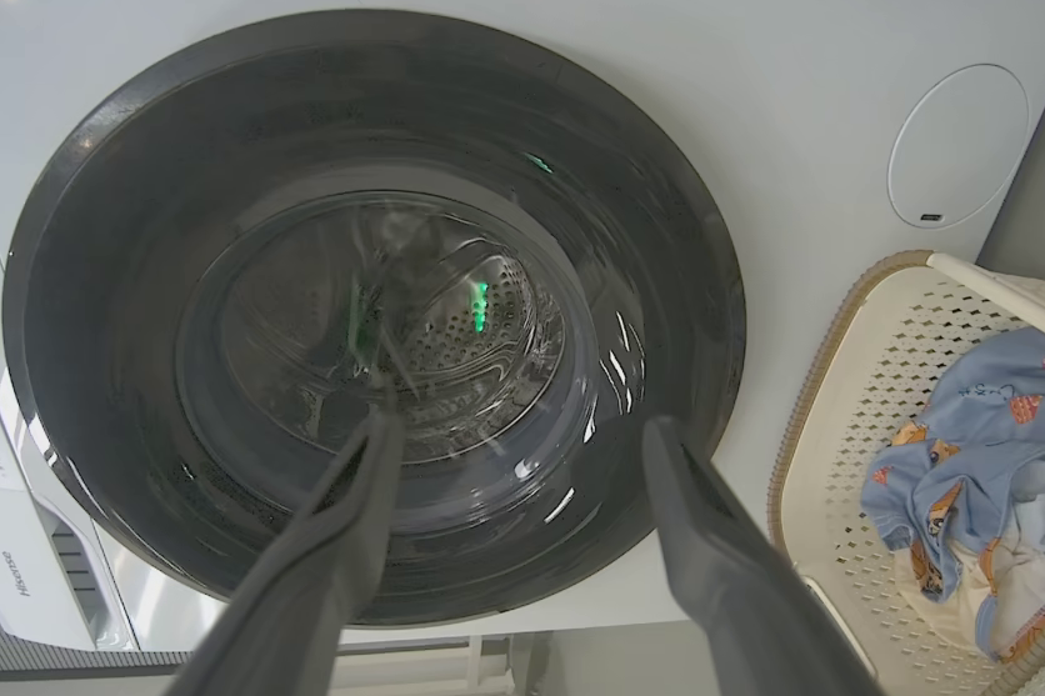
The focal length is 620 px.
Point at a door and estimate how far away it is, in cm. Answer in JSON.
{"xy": [79, 258], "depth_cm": 32.6}
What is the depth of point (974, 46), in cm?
36.2
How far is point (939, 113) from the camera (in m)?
0.380
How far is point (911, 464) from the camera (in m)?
0.446
